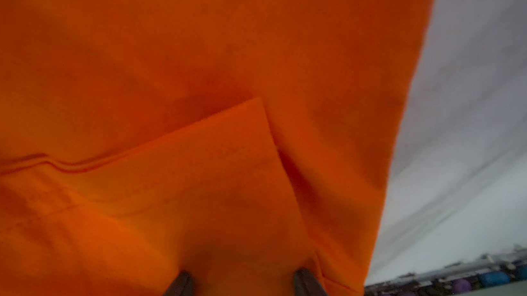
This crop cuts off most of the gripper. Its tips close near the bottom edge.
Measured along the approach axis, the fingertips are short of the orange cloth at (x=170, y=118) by 13 mm.
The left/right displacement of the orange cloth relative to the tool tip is 27 mm to the left.
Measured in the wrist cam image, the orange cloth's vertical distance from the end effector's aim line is 66 mm up.
